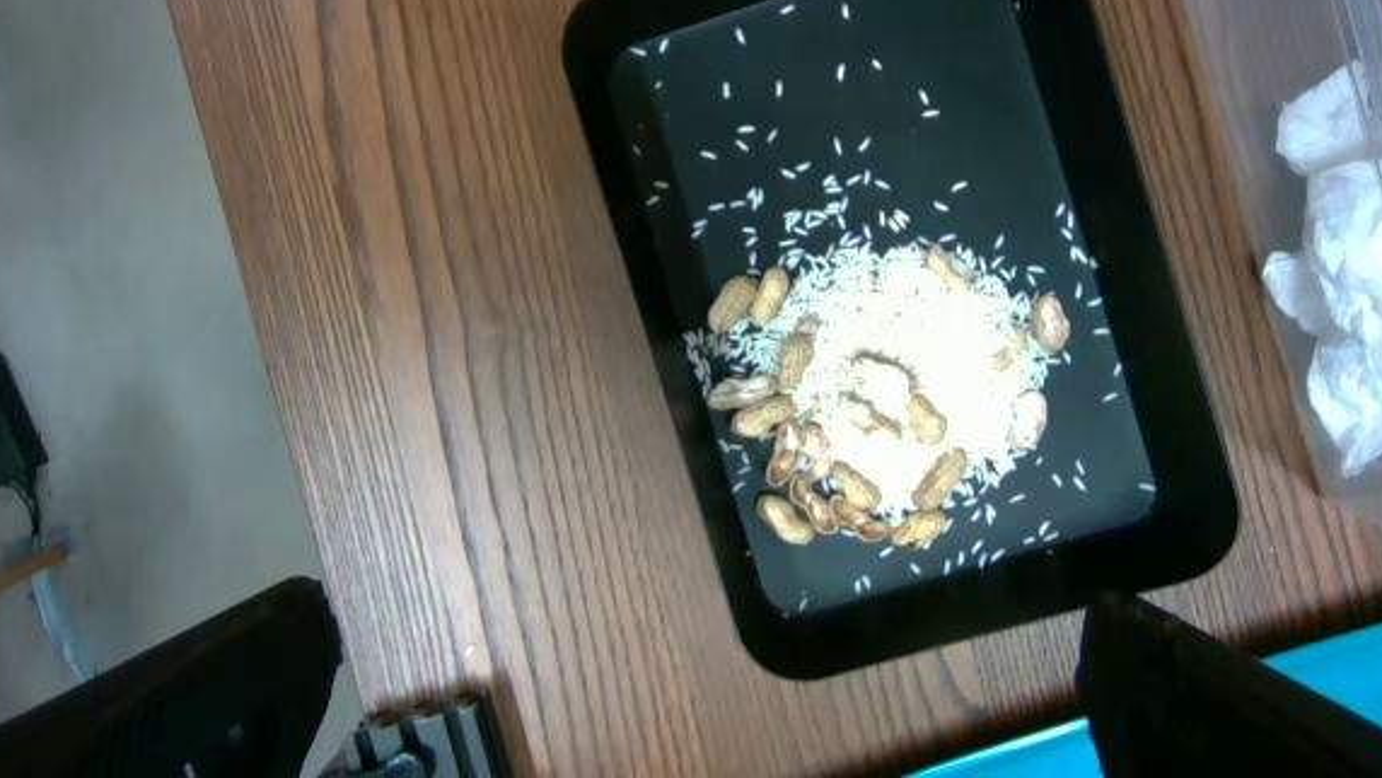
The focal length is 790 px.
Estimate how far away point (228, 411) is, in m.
1.159
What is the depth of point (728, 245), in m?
0.325
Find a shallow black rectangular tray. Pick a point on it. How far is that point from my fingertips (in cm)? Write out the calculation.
Where the fingertips would meet: at (702, 623), depth ~ 9.5 cm
Shallow black rectangular tray: at (909, 617), depth ~ 31.9 cm
Ahead = object depth - fingertip depth = 31.9 - 9.5 = 22.4 cm
Right of the fingertips ~ 8.2 cm
Down from the fingertips ~ 7.7 cm
Straight-line distance = sqrt(ahead**2 + right**2 + down**2) = sqrt(22.4**2 + 8.2**2 + 7.7**2) = 25.1 cm
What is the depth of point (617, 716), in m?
0.338
